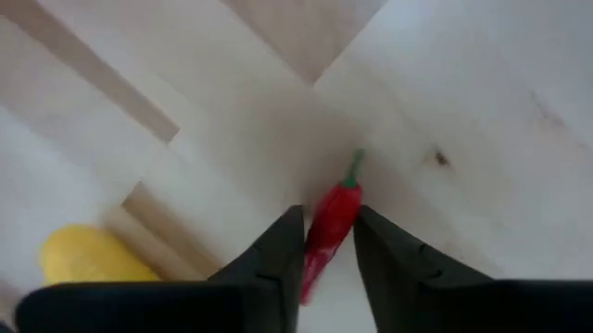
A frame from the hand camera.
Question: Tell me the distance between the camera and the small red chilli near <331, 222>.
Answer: 9.8 centimetres

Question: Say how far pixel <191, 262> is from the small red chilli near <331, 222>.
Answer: 6.6 centimetres

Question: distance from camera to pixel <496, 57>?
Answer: 9.3 centimetres

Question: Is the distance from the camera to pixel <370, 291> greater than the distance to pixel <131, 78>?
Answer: No

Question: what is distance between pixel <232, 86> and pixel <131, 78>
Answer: 3.8 centimetres

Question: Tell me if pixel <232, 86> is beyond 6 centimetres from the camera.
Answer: Yes

